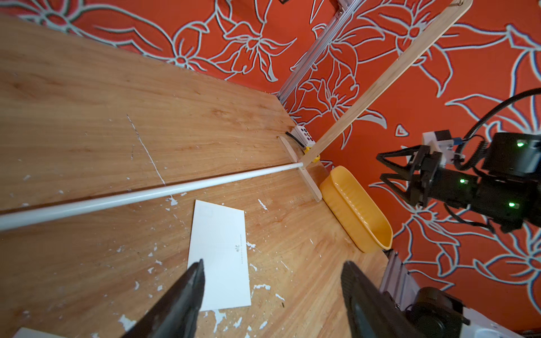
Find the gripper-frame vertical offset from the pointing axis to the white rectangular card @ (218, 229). The TCP, moving up or down in the gripper frame to center on the white rectangular card @ (218, 229), needs to go 0.143 metres down.
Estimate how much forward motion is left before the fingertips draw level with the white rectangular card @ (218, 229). Projected onto the approach axis, the distance from the fingertips to the white rectangular card @ (218, 229) comes to 0.170 metres.
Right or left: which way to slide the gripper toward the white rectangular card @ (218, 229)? Compared with the jaws, the white rectangular card @ (218, 229) is off to the left.
